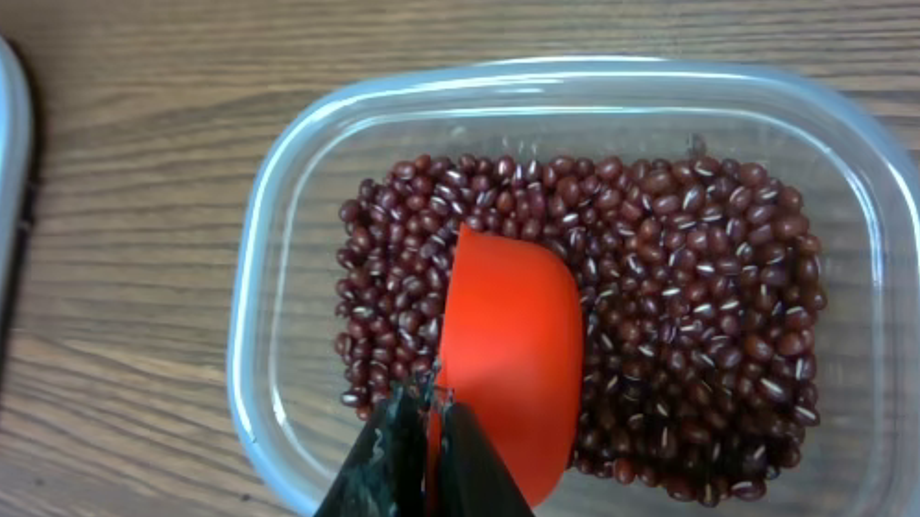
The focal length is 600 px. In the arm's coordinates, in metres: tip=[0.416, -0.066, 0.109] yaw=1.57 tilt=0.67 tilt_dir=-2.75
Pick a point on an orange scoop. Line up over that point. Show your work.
Orange scoop: pixel (512, 340)
Going straight down, the gripper lands at: (543, 374)
Offset right in the picture ≈ 0.008 m (measured parallel to the ground, though from here the point appears left of the landing spot)
Offset up in the picture ≈ 0.014 m
Picture right, in the arm's axes = (cos(yaw), sin(yaw)) = (cos(1.57), sin(1.57)) = (0.001, 1.000)
Picture up, in the arm's axes = (-sin(yaw), cos(yaw)) = (-1.000, 0.001)
Move = offset right × picture right + offset up × picture up = 0.008 × (0.001, 1.000) + 0.014 × (-1.000, 0.001) = (-0.014, 0.008) m
Goal = tip + move = (0.416, -0.066) + (-0.014, 0.008) = (0.402, -0.058) m
Length of the move = √((-0.014)² + 0.008²) = 0.016 m
Already lined up (within 0.02 m)? 0.016 < 0.02, so yes
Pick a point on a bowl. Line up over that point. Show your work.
Bowl: pixel (582, 106)
Going straight down, the gripper lands at: (543, 374)
Offset right in the picture ≈ 0.021 m
Offset up in the picture ≈ 0.069 m
Picture right, in the arm's axes = (cos(yaw), sin(yaw)) = (cos(1.57), sin(1.57)) = (0.001, 1.000)
Picture up, in the arm's axes = (-sin(yaw), cos(yaw)) = (-1.000, 0.001)
Move = offset right × picture right + offset up × picture up = 0.021 × (0.001, 1.000) + 0.069 × (-1.000, 0.001) = (-0.069, 0.021) m
Goal = tip + move = (0.416, -0.066) + (-0.069, 0.021) = (0.347, -0.045) m
Length of the move = √((-0.069)² + 0.021²) = 0.072 m
Already lined up (within 0.02 m)? 0.072 ≥ 0.02, so no
